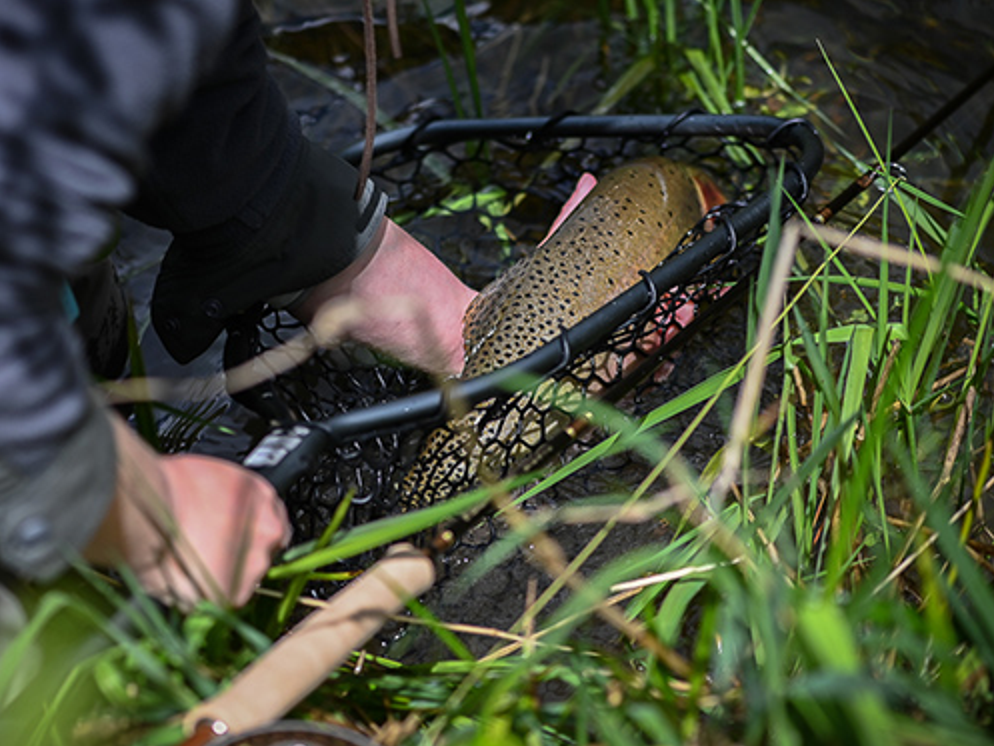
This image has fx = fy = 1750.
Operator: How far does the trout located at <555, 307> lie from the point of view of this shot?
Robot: about 1.15 metres
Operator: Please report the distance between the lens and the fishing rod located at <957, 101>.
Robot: about 1.19 metres
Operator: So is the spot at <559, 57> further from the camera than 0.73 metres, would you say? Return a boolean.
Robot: true
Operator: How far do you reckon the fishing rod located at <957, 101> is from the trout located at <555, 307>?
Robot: about 0.32 metres
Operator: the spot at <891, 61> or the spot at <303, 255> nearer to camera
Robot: the spot at <303, 255>
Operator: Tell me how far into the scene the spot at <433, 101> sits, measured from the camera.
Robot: about 1.47 metres
